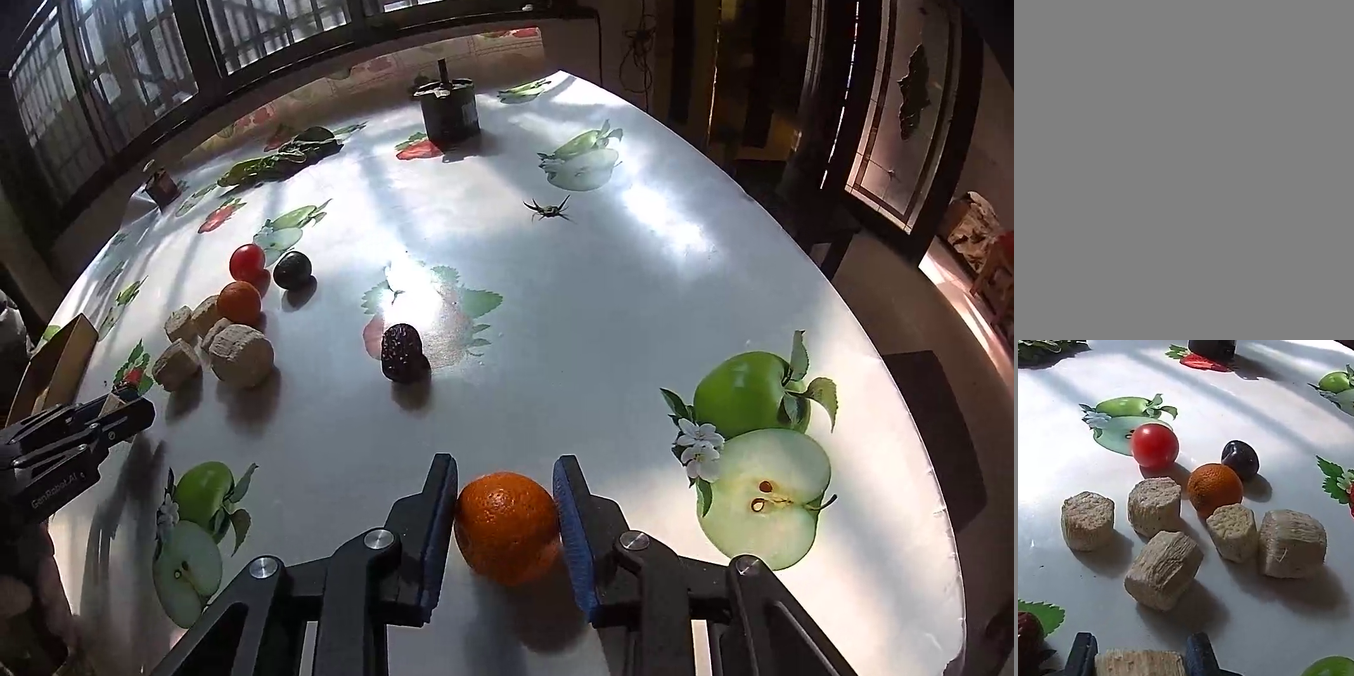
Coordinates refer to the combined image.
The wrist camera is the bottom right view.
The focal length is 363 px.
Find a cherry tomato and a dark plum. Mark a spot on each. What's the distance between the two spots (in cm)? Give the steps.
Cherry tomato: at (1154, 444), depth ≈ 20.2 cm
Dark plum: at (1239, 459), depth ≈ 20.5 cm
Offset in the image plane ≈ 5.1 cm
Depth offset = 20.5 - 20.2 = 0.3 cm
Distance = √(offset in the image plane² + depth offset²) = √(5.1² + 0.3²) = 5.1 cm
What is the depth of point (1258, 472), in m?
0.22
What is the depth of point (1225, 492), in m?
0.17
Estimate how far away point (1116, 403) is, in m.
0.27
